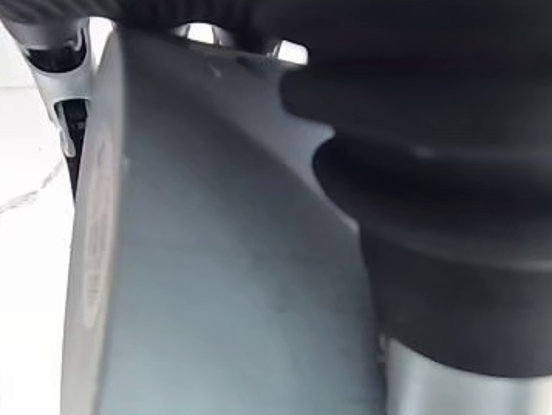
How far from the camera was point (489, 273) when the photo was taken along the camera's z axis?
0.192 ft

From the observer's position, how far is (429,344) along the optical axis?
0.224 feet

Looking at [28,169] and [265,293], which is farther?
[28,169]

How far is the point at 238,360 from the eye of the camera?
0.076 meters

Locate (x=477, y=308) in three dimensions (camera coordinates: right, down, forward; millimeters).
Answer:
(25, 13, 61)

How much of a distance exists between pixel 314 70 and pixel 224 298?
3.7 centimetres

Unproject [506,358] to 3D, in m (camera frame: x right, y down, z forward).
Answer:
(0.030, 0.020, 0.063)

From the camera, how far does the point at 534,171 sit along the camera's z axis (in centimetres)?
5.2

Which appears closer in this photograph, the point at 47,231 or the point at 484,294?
the point at 484,294

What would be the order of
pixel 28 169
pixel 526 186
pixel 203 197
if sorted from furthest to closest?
pixel 28 169 > pixel 203 197 > pixel 526 186

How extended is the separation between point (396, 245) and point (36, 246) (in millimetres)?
669

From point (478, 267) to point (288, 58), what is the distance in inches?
2.40

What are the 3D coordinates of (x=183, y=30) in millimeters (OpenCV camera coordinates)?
(-18, -35, 91)

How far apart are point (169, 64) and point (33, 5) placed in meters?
0.028

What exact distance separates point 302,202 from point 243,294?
1.8 centimetres

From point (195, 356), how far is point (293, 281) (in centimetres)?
2.0

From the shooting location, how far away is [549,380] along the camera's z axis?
0.065m

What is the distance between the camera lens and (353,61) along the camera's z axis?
0.057m

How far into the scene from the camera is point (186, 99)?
7.6cm

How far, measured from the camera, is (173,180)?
0.071 m

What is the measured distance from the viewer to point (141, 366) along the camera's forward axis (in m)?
0.070

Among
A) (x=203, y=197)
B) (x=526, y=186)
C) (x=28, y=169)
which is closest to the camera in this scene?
(x=526, y=186)
